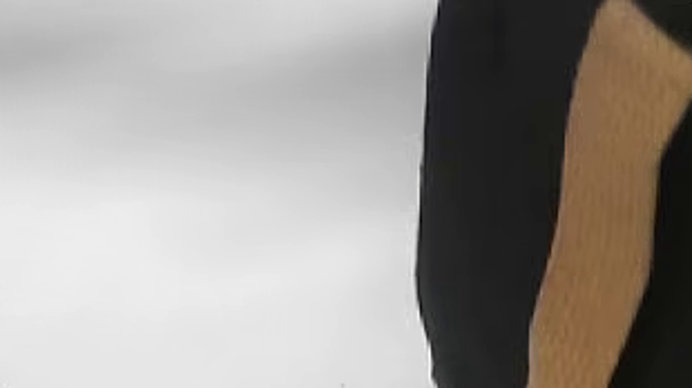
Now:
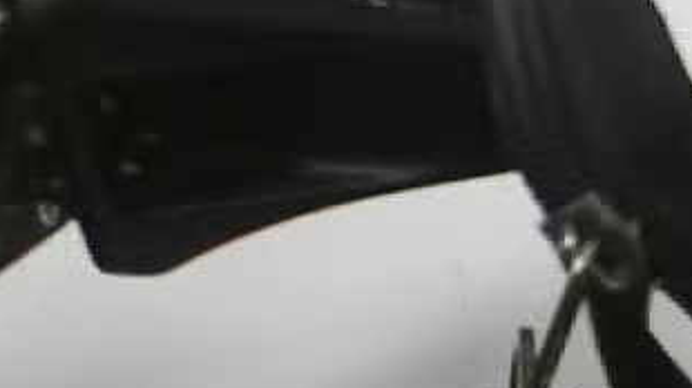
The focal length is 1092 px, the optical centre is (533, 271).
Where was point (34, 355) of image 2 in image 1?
[51, 1]
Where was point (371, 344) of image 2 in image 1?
[365, 14]
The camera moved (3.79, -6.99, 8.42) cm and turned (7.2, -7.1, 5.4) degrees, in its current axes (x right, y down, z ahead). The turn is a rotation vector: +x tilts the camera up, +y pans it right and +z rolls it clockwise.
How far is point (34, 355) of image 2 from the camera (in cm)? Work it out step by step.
Same point in image 1: (51, 1)
Lens distortion: small
Without the rotation = (51, 1) rotated by (-7.2, 7.1, -5.4) degrees = (197, 189)
Shift in y = 189 - 355 = -166 px
Pixels from centre = 189 - 271 = -82 px
Depth = (focal length × move down - pixels from centre × move ahead) / shift = (1092 × (-6.99) - (-82) × 8.42) / (-166) = (-7633.08 - (-690.44)) / (-166) = -6942.64 / (-166) = 41.8 cm
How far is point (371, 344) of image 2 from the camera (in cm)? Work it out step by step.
Same point in image 1: (365, 14)
Lens distortion: small
Without the rotation = (365, 14) rotated by (-7.2, 7.1, -5.4) degrees = (487, 168)
Shift in y = 168 - 344 = -176 px
Pixels from centre = 168 - 271 = -103 px
Depth = (focal length × move down - pixels from centre × move ahead) / shift = (1092 × (-6.99) - (-103) × 8.42) / (-176) = (-7633.08 - (-867.26)) / (-176) = -6765.82 / (-176) = 38.4 cm
